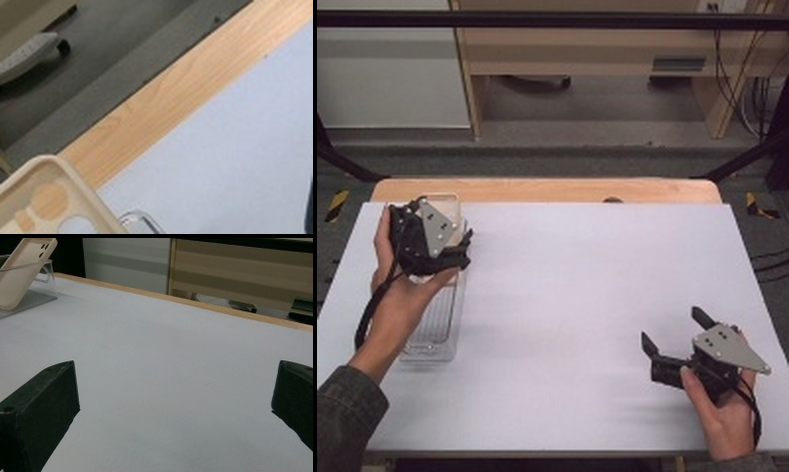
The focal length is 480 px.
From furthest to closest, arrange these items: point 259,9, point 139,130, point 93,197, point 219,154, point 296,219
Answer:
1. point 259,9
2. point 139,130
3. point 219,154
4. point 296,219
5. point 93,197

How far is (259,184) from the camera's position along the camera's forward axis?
0.302 meters

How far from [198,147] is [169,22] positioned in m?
1.432

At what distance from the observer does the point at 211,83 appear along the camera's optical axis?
42.1cm

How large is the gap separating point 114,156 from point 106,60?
1.368m

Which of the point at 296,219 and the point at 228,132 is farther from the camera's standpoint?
the point at 228,132

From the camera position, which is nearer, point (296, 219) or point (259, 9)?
point (296, 219)

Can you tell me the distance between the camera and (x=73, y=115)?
5.173 feet

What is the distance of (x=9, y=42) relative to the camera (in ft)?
4.391

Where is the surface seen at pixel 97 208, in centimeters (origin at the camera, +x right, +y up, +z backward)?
(-2.7, -4.1, -21.2)

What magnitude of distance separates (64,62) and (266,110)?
1590 mm

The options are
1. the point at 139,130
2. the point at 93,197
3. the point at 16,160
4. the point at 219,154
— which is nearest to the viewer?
the point at 93,197

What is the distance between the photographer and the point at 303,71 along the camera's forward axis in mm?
357

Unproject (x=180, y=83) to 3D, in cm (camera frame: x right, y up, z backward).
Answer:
(2.0, 2.9, -43.7)

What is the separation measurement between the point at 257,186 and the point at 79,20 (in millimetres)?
1851

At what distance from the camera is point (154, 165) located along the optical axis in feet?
1.139

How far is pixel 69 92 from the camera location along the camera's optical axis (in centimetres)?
168.6

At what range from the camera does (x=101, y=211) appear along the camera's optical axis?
0.694 feet

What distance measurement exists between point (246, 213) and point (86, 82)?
1.441 meters

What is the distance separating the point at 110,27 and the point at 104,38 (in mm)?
63

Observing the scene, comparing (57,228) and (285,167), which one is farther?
(285,167)

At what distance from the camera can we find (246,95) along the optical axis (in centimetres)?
36.2

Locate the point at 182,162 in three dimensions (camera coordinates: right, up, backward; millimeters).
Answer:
(17, -32, -338)
